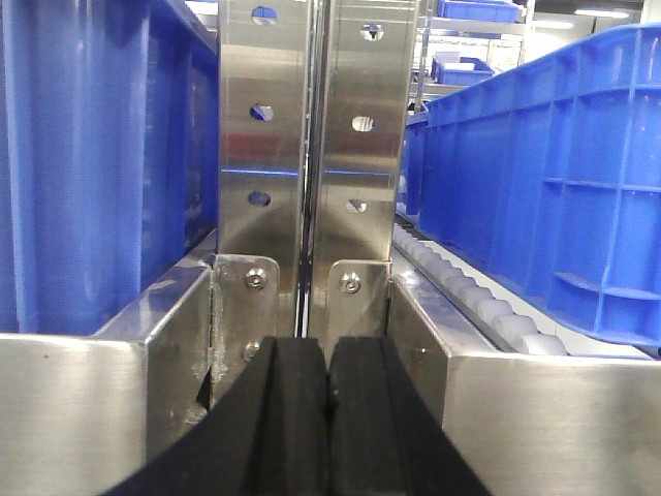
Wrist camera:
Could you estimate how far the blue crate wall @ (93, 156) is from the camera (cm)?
around 22.0 centimetres
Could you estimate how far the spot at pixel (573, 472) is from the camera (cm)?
around 19.4 centimetres
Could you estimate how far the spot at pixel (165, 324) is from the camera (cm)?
around 21.2 centimetres
